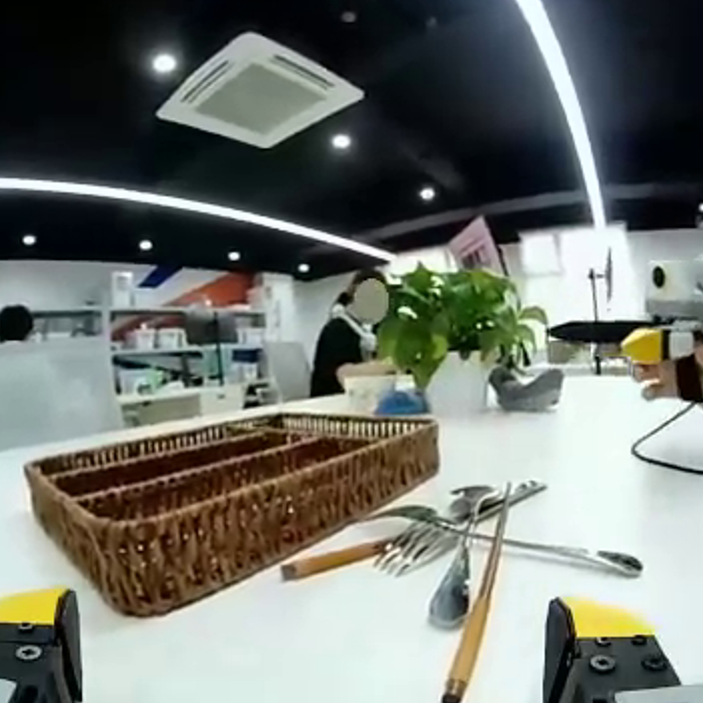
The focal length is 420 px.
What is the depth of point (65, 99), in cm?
184.0
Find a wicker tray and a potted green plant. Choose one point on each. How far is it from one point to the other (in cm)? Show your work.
Wicker tray: at (171, 517), depth ~ 19.3 cm
Potted green plant: at (451, 325), depth ~ 76.3 cm
Difference in the image plane ~ 37.8 cm
Depth difference = 76.3 - 19.3 = 57.0 cm
Total distance = sqrt(difference in the image plane**2 + depth difference**2) = sqrt(37.8**2 + 57.0**2) = 68.4 cm
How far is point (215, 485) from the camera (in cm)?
31.4
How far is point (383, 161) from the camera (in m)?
3.260
